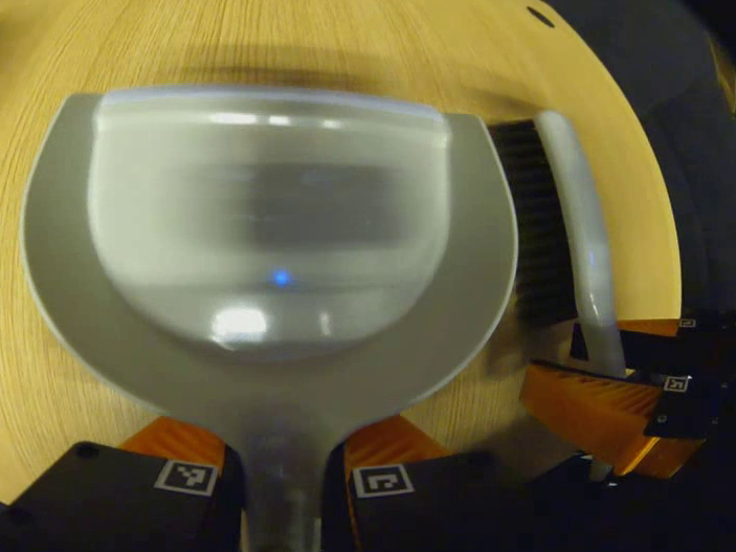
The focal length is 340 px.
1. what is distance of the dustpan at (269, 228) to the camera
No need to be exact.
Around 14 cm.
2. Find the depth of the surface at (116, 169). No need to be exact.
Around 11 cm.
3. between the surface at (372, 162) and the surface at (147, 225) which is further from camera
The surface at (372, 162).
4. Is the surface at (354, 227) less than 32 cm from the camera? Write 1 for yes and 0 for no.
1
